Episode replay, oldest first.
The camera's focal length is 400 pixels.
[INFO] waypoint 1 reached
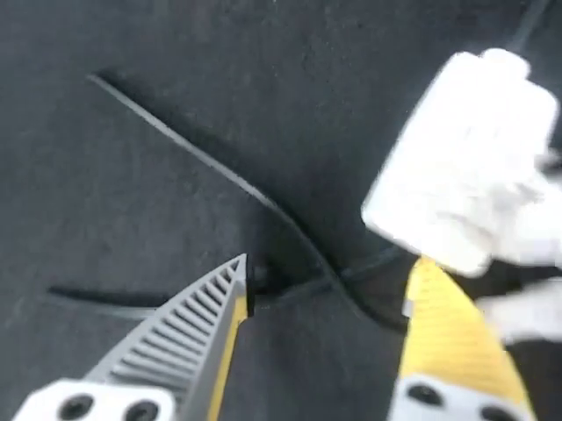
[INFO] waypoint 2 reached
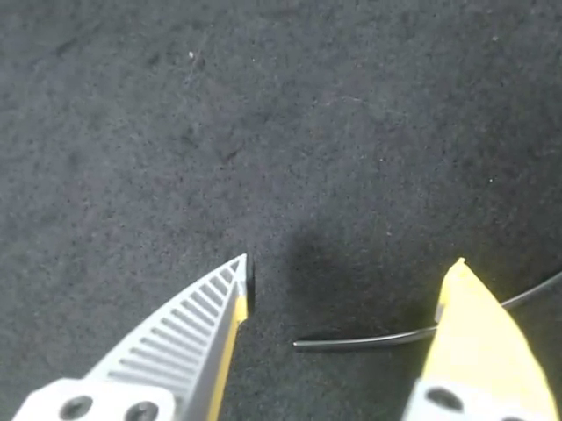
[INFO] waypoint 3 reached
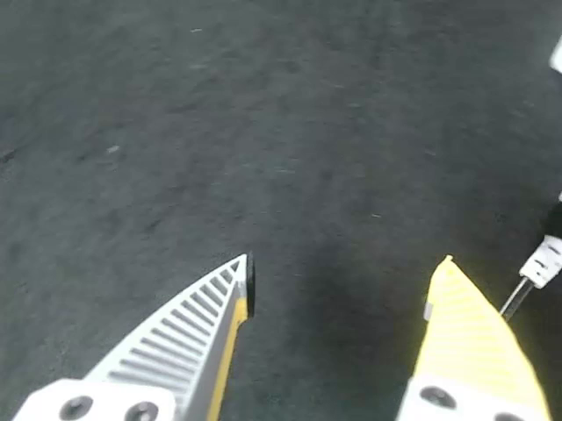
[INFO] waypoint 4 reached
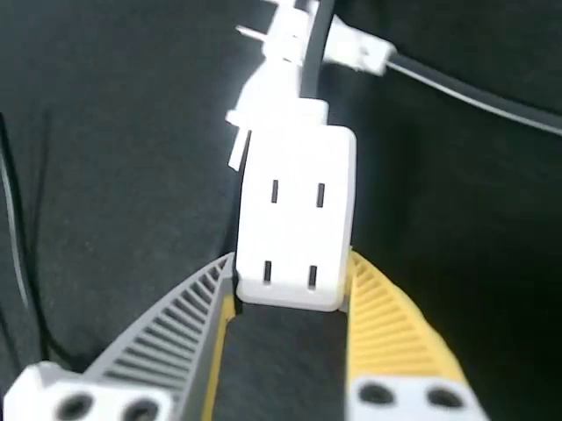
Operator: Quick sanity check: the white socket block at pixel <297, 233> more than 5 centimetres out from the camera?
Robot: yep
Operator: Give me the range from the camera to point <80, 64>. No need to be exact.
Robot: 19 centimetres
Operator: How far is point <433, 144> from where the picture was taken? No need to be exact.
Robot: 12 centimetres
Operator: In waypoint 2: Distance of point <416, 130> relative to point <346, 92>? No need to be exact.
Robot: 3 centimetres
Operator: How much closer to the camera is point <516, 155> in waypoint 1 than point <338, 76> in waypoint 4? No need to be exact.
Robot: 3 centimetres
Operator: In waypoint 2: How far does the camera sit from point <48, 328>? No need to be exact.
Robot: 15 centimetres
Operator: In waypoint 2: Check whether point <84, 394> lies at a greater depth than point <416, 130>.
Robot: nope
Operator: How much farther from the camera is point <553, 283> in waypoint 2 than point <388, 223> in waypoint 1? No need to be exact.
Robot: 4 centimetres
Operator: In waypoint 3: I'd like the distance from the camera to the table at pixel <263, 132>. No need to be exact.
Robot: 17 centimetres
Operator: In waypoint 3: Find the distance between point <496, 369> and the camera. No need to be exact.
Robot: 8 centimetres
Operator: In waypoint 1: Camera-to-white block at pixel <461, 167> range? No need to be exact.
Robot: 10 centimetres
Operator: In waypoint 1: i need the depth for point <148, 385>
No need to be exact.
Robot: 8 centimetres
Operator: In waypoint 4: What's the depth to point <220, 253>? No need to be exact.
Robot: 15 centimetres
